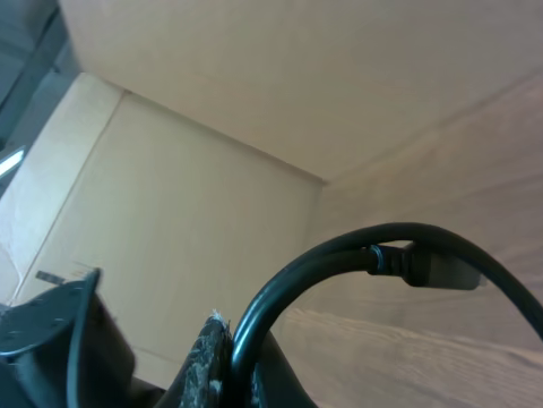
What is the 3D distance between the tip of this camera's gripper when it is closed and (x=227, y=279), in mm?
955

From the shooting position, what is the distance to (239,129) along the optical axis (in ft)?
3.27

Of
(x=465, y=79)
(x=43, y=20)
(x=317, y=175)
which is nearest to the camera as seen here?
(x=465, y=79)

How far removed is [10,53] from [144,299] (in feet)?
11.34

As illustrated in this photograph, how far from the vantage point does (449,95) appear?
631 millimetres

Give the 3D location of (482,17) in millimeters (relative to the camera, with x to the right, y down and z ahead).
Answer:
(270, -239, 486)

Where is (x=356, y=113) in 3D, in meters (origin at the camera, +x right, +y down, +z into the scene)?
(0.172, -0.183, 0.757)

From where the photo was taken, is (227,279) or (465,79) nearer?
(465,79)

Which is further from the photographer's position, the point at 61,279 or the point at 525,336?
the point at 61,279

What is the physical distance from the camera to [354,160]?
0.94 metres

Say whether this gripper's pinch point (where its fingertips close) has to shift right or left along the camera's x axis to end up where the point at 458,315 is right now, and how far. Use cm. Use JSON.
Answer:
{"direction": "right", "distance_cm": 25.4}

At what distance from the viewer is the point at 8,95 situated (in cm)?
316.4

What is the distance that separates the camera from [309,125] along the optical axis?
85.7 centimetres

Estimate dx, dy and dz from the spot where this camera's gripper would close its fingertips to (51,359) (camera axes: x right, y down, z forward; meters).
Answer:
(-0.100, 0.041, 0.076)

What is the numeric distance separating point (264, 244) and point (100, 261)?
0.45 m

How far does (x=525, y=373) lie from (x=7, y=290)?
3.288 ft

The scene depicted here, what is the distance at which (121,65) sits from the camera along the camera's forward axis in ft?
2.87

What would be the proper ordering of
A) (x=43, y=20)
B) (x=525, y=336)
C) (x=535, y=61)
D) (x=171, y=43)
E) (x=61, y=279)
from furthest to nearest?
1. (x=43, y=20)
2. (x=61, y=279)
3. (x=171, y=43)
4. (x=535, y=61)
5. (x=525, y=336)

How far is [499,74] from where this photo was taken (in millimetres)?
559

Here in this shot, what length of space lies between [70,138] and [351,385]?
3.056ft

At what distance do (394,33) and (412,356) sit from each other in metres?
0.47

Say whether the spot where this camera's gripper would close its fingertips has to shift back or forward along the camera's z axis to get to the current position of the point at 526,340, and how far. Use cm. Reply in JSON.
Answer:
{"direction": "forward", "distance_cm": 31.5}

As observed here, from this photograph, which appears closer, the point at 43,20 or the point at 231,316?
the point at 231,316

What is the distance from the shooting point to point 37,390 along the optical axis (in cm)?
17.4

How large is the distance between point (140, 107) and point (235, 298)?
63.2 cm

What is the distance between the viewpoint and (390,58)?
595mm

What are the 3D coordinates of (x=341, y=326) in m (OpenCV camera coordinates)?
(0.140, 0.249, 0.757)
